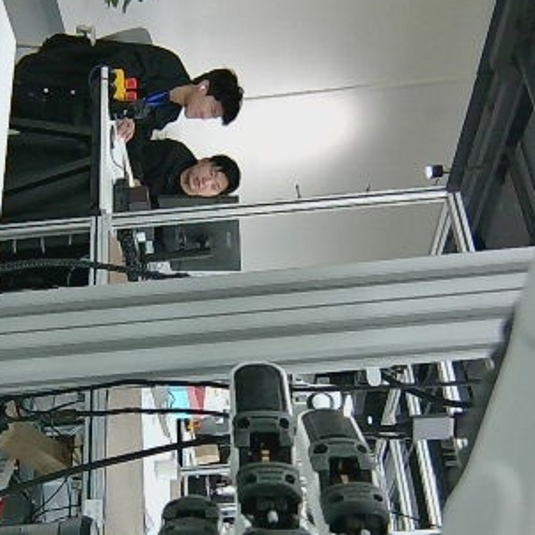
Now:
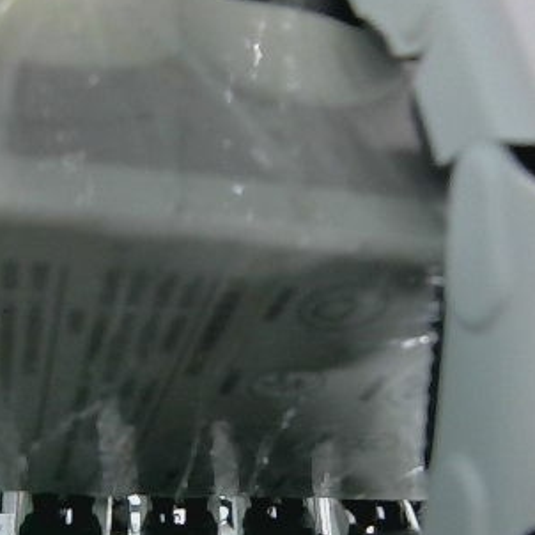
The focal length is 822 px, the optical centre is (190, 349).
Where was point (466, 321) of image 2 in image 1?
moved
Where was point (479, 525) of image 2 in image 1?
moved
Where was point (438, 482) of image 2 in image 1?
on the gripper
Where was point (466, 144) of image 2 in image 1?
moved
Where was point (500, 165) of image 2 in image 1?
moved
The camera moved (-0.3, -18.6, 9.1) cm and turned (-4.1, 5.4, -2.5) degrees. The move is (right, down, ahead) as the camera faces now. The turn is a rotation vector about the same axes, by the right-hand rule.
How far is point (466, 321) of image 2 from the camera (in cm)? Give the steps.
In image 1: it moved, so can't triangulate
Estimated depth ≈ 8.1 cm
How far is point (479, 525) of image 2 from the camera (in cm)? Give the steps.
In image 1: it moved, so can't triangulate
Estimated depth ≈ 7.9 cm
